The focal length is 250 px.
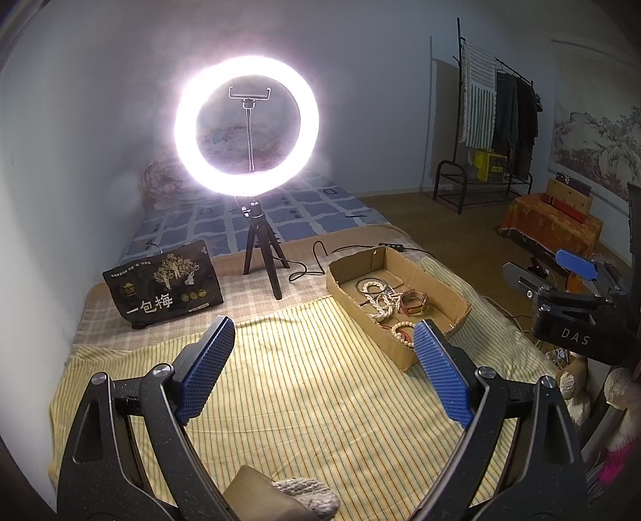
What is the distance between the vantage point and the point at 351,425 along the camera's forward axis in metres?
0.28

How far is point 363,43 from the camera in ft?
4.41

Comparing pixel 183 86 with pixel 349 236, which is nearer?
pixel 349 236

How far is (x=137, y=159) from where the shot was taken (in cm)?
91.7

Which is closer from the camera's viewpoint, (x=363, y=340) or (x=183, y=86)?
(x=363, y=340)

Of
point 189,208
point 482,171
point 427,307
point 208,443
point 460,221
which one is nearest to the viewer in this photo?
point 208,443

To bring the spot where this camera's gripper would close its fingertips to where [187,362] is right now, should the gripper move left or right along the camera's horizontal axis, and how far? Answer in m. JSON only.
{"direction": "left", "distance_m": 0.050}

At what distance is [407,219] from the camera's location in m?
1.68

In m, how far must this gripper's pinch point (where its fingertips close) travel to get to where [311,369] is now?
0.28

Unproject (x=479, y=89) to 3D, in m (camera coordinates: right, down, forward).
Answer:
(1.307, -1.348, 1.386)

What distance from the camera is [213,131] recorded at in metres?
1.01

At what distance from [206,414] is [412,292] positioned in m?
0.44

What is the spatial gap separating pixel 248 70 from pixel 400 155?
75.09 inches

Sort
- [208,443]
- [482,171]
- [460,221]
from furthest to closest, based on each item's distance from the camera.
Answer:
[482,171]
[460,221]
[208,443]

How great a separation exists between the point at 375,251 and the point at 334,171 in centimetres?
142.9

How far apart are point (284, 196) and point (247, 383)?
2.945 feet

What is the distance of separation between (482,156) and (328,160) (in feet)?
4.59

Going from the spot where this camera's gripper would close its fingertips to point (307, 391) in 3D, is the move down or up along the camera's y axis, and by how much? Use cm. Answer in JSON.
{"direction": "down", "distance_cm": 17.1}

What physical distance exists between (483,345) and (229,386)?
456mm

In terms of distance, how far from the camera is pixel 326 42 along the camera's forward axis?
1.28m

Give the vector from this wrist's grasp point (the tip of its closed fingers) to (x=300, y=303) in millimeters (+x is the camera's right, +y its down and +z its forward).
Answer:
(-43, 69, 366)

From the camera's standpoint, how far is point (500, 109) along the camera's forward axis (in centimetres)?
150.5

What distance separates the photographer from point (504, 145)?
1712 mm

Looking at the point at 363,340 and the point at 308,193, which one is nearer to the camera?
the point at 363,340

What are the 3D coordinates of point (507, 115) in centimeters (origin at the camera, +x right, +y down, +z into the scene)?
(165.7, -122.4, 146.3)

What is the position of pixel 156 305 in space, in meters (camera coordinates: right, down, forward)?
(-0.333, 0.106, 0.411)

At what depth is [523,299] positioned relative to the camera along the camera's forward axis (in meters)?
0.89
